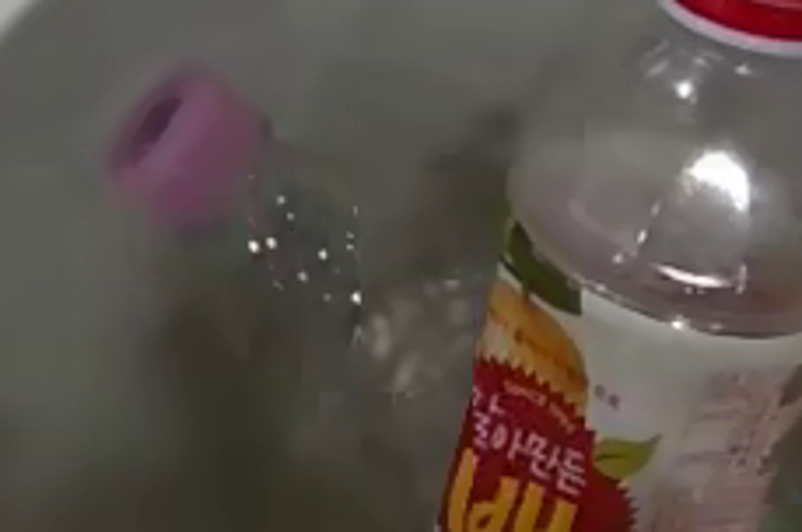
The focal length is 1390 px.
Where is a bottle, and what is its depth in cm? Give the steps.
Location: (621, 460)
Endpoints: (493, 297), (801, 377)
Size in pixels = √((801 − 493)² + (377 − 297)²) = 318 px
Physical size ≈ 5.7 cm
Distance = focal length × physical size ÷ size in pixels = 1390 × 5.7 ÷ 318 = 24.9 cm
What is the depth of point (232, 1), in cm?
30.9
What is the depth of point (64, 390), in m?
0.317
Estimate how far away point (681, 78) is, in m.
0.237
